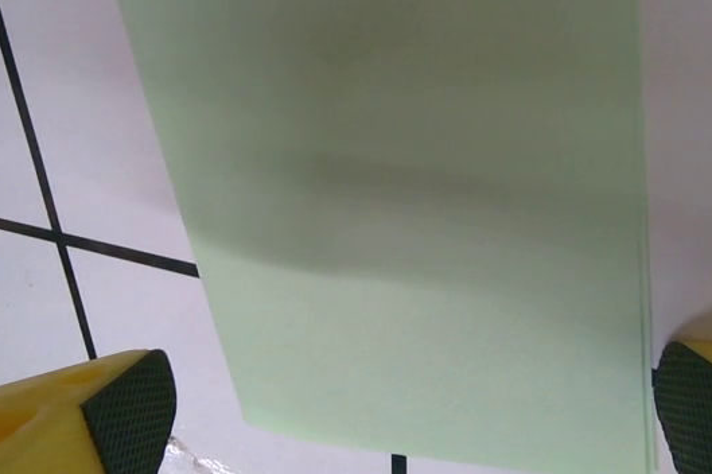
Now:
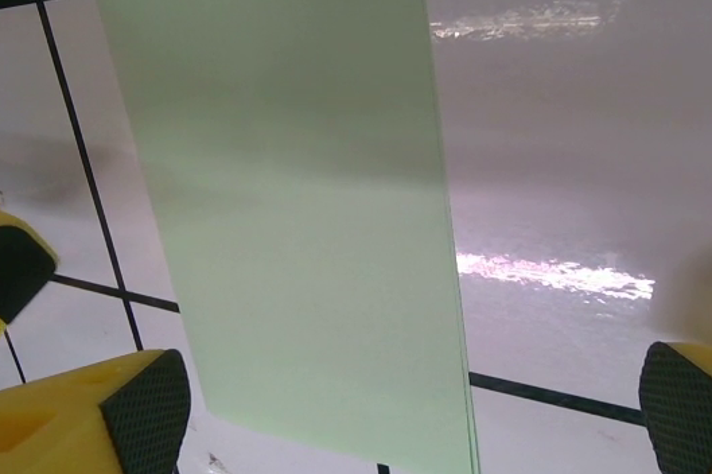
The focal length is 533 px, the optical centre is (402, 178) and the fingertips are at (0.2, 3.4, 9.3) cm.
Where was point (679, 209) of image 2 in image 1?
out of view
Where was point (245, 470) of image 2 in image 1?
[213, 453]
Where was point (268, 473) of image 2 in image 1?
[243, 458]
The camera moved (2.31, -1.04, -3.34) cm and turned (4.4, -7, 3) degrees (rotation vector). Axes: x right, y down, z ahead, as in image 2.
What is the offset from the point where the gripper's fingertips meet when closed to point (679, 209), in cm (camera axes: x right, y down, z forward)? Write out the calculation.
Same point in image 1: out of view, so can't triangulate
Depth ≈ 9.3 cm
Right of the camera = (x - centre x) · depth / focal length = (679 - 402) · 9.3 / 533 = 4.8 cm
Down from the camera = (y - centre y) · depth / focal length = (209 - 178) · 9.3 / 533 = 0.5 cm
Offset = (right, down, depth) - fingertips = (4.8, 0.5, 9.3) - (0.2, 3.4, 9.3) = (4.6, -2.9, 0.0) cm
Would closing now pinch that exact spot? no
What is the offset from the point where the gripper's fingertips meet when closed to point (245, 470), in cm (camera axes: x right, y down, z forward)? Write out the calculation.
Same point in image 1: (213, 453)
Lens distortion: small
Without the rotation = (213, 453) rotated by (-4.4, 7, -3) degrees = (293, 505)
Shift in x = 293 - 245 = 48 px
Pixels from centre = 293 - 402 = -109 px
Depth = (focal length · move right - pixels from centre · move ahead) / shift = (533 · 2.31 - (-109) · (-3.34)) / 48 = (1231.23 - 364.06) / 48 = 867.17 / 48 = 18.1 cm
Right of the camera = (x - centre x) · depth / focal length = (245 - 402) · 18.1 / 533 = -5.3 cm
Down from the camera = (y - centre y) · depth / focal length = (470 - 178) · 18.1 / 533 = 9.9 cm
Offset = (right, down, depth) - fingertips = (-5.3, 9.9, 18.1) - (0.2, 3.4, 9.3) = (-5.5, 6.5, 8.8) cm
Would closing now pinch that exact spot? no
